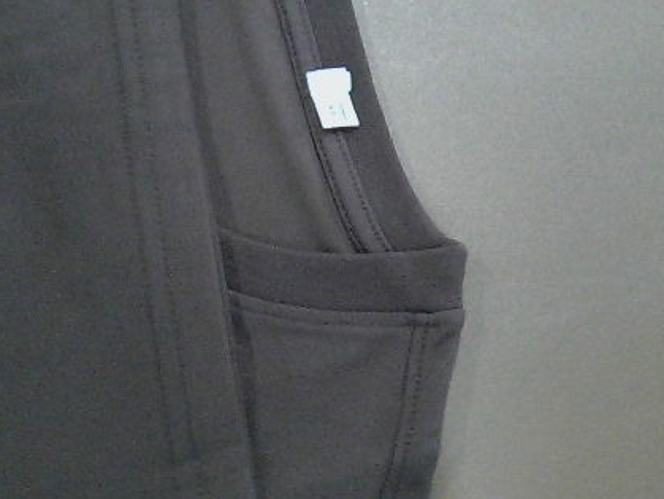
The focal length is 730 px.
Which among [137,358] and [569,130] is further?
[569,130]

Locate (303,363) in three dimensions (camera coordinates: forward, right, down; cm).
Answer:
(20.7, -0.8, 3.3)

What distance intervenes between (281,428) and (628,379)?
0.10 metres

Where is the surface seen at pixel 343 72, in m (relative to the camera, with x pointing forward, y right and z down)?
(0.227, 0.003, -0.054)

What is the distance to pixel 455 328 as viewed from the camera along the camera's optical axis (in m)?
0.21

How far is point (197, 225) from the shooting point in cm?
21.1

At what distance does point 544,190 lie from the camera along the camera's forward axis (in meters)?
0.23

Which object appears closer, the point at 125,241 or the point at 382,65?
the point at 125,241

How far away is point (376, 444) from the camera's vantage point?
0.20 m

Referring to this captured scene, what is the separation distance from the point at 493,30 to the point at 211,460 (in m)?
0.16

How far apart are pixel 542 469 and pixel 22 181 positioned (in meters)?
0.17

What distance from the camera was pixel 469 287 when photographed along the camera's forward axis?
0.22 metres

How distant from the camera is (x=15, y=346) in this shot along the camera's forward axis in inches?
7.84

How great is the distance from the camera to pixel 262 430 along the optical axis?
201 millimetres

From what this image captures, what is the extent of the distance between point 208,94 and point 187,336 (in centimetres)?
7.3

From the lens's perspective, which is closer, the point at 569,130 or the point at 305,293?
the point at 305,293

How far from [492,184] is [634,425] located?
0.08 m

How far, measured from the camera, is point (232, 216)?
0.703 feet

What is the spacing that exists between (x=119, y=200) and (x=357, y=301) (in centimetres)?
7.4

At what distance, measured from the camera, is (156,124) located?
217 mm

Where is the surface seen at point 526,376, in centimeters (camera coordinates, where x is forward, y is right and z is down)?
(21.6, 5.8, 3.8)
